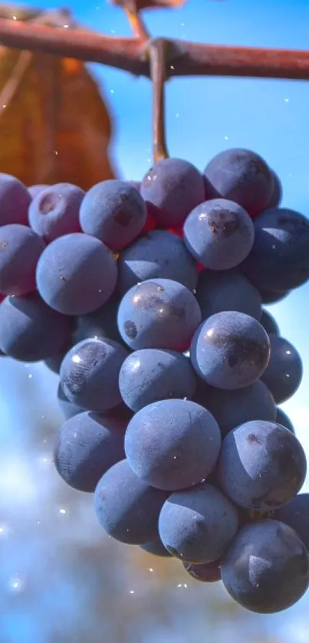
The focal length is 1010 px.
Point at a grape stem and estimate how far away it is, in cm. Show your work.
Position in the image: (159, 95)
Endpoints: (157, 38), (159, 159)
Apparent size = √((159 - 157)² + (159 - 38)²) = 121 px
True size ≈ 2.6 cm
Depth = focal length × true size / apparent size = 1010 × 2.6 / 121 = 21.7 cm
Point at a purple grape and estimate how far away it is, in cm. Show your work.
Position in the image: (172, 444)
Endpoints: (125, 450), (220, 437)
Apparent size = √((220 - 125)² + (450 - 437)²) = 96 px
True size ≈ 1.6 cm
Depth = focal length × true size / apparent size = 1010 × 1.6 / 96 = 16.8 cm
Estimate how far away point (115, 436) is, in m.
0.185
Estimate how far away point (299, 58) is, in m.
0.219
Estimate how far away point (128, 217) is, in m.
0.187
